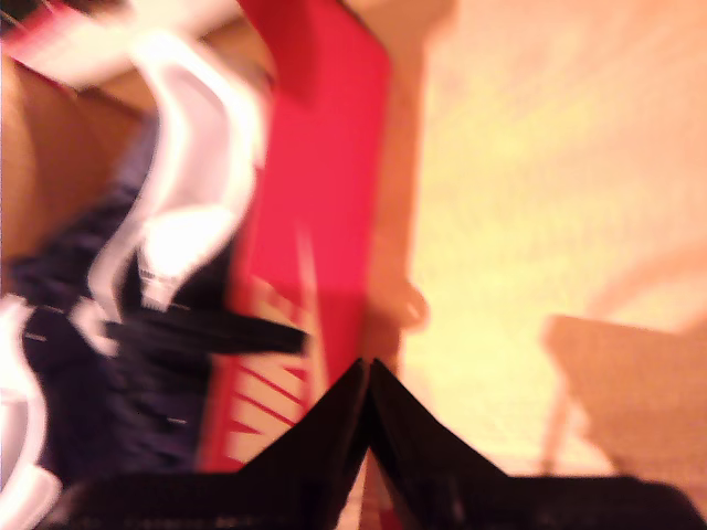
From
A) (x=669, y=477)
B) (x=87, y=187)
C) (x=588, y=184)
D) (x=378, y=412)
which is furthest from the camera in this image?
(x=87, y=187)

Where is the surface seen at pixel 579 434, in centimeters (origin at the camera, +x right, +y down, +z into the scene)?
(7.8, 6.0, 18.0)

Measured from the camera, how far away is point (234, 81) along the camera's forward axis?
0.668 feet

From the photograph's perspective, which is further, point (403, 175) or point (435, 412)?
point (403, 175)

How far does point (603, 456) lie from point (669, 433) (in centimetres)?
2.2

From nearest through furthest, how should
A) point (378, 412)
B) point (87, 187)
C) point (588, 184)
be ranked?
point (378, 412)
point (588, 184)
point (87, 187)

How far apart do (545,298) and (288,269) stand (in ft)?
0.340

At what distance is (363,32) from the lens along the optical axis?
26.4 cm

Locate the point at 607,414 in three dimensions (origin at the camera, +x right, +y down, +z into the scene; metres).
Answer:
(0.086, 0.052, 0.177)

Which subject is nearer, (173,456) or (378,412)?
(378,412)

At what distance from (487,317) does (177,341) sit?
0.123m

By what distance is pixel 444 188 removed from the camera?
0.794ft

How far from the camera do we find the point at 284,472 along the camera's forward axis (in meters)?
0.078

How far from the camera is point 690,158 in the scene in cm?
18.4

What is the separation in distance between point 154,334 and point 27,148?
20.3 cm

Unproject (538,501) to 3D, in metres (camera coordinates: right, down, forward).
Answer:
(0.019, 0.025, 0.054)

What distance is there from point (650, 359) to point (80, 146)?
0.352 metres

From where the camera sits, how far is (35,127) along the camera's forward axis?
315mm

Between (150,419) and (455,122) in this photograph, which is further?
(455,122)

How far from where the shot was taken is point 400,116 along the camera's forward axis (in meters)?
0.272

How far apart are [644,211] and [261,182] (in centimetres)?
14.6

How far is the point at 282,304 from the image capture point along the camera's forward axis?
0.663 feet

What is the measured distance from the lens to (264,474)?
0.075 metres
